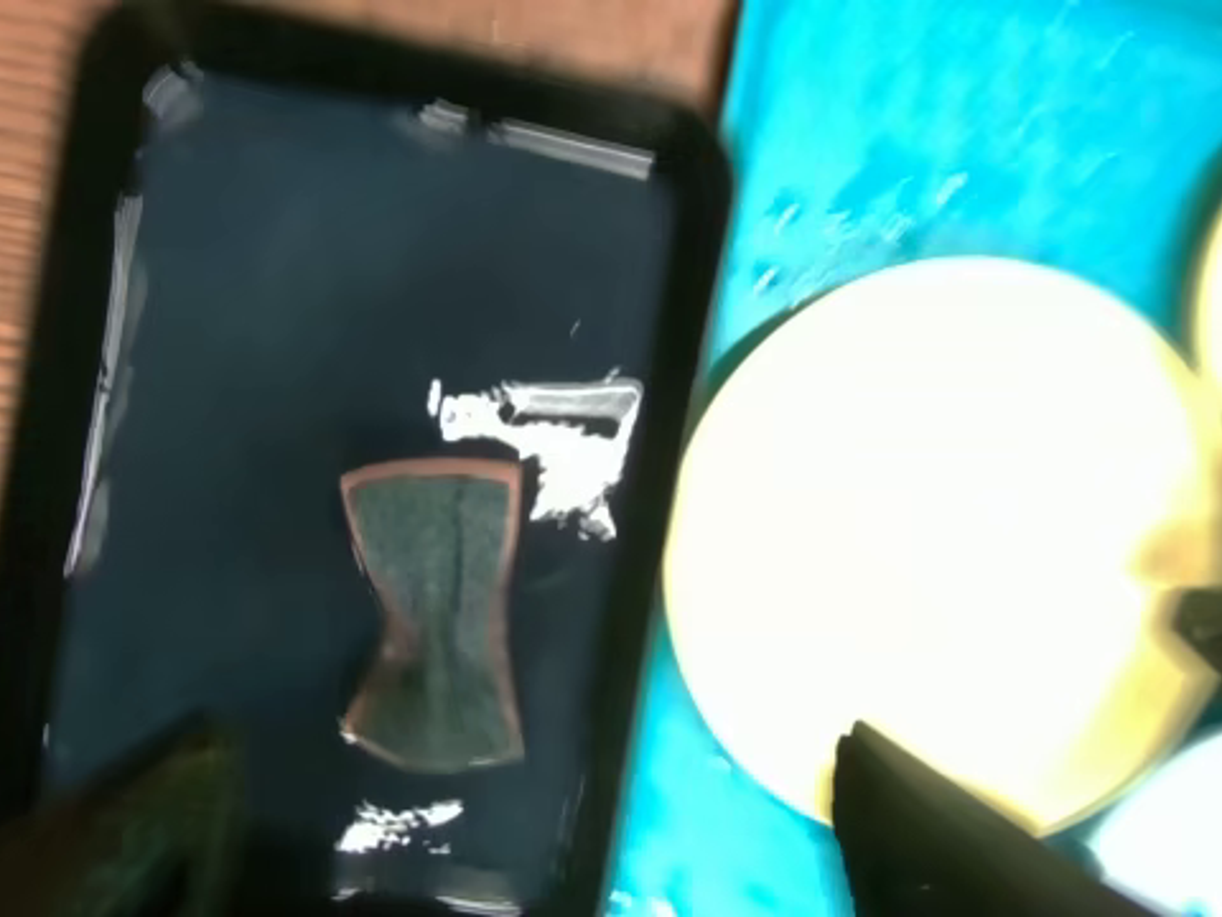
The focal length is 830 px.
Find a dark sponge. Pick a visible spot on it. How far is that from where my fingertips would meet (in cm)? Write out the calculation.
Where the fingertips would meet: at (525, 753), depth: about 9.5 cm
Dark sponge: at (436, 612), depth: about 25.1 cm
Ahead = object depth - fingertip depth = 25.1 - 9.5 = 15.6 cm
Right of the fingertips: about -2.9 cm
Down from the fingertips: about 1.2 cm
Distance = sqrt(ahead^2 + right^2 + down^2) = sqrt(15.6^2 + (-2.9)^2 + 1.2^2) = 15.9 cm
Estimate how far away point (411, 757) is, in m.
0.26
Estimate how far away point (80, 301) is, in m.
0.24
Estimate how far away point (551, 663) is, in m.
0.27
